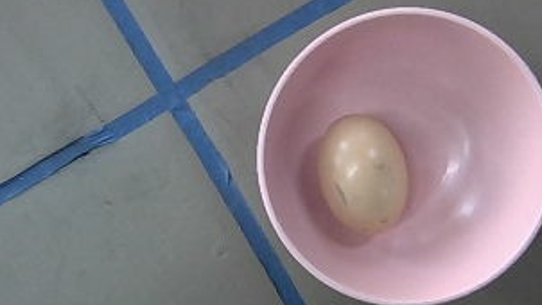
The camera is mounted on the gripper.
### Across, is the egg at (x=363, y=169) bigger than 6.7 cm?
No.

